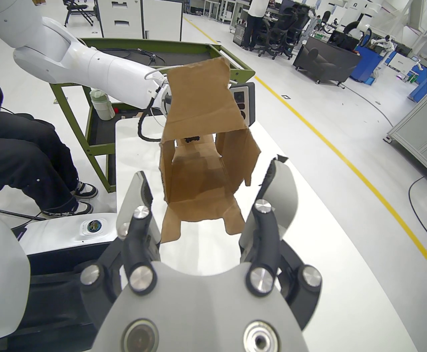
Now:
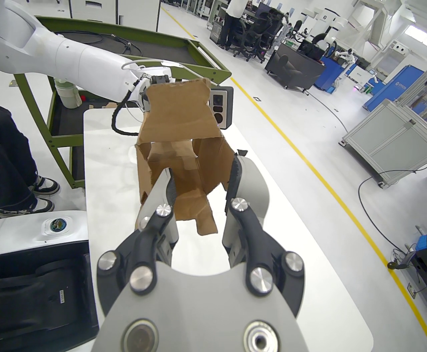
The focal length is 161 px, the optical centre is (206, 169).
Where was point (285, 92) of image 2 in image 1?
[317, 87]
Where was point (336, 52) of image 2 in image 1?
[372, 40]
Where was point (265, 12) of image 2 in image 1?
[289, 8]
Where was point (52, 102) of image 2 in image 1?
[89, 115]
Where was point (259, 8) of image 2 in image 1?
[282, 4]
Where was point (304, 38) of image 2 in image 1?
[334, 29]
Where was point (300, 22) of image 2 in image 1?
[328, 12]
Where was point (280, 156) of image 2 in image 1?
[313, 157]
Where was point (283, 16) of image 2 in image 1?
[309, 9]
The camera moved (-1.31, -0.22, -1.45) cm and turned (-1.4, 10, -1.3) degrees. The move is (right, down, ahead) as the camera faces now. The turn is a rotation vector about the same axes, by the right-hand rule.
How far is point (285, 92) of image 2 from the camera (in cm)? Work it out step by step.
Same point in image 1: (317, 87)
Lens distortion: too large to triangulate
Depth by eye ≈ 330.1 cm
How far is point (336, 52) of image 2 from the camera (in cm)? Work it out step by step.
Same point in image 1: (372, 40)
Lens distortion: too large to triangulate
Depth by eye ≈ 360.0 cm
